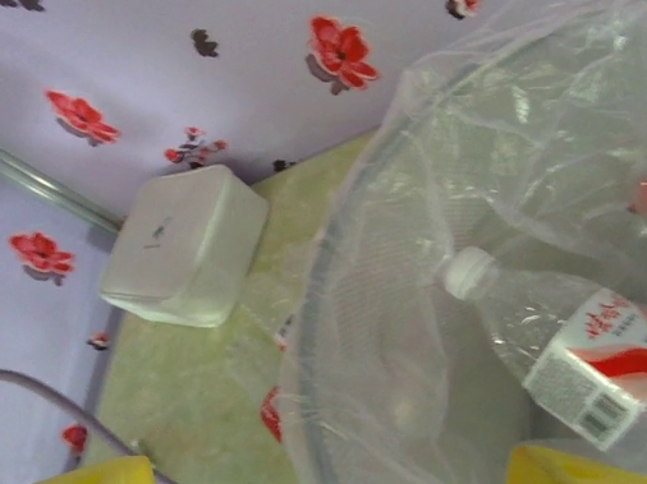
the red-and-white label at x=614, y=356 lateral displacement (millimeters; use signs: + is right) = 133
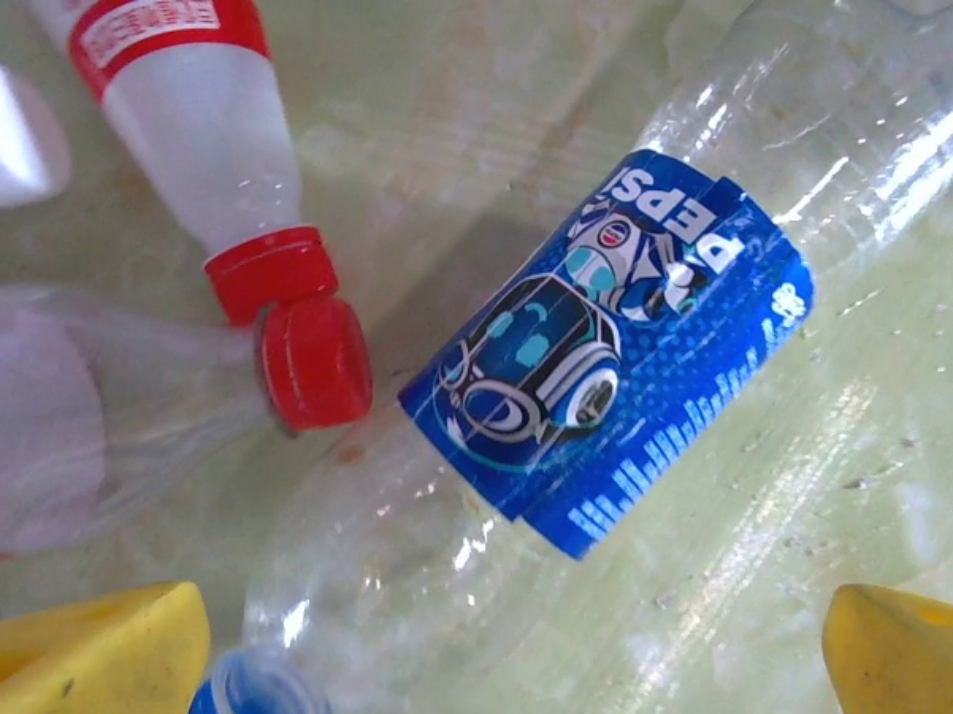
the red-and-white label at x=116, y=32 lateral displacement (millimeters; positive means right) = -89
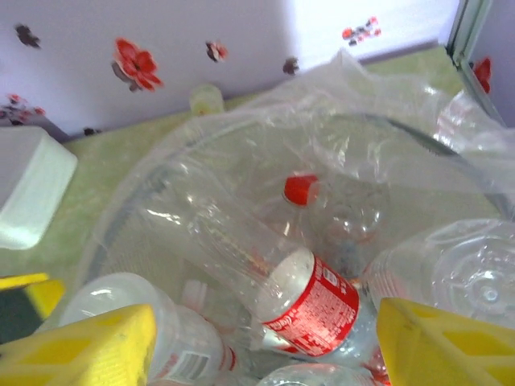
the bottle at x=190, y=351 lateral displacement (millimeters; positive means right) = -45
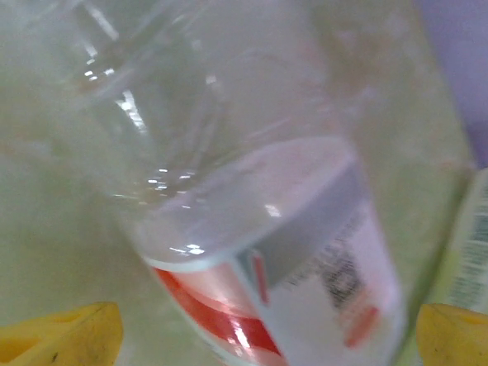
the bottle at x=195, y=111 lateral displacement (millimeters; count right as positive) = -27
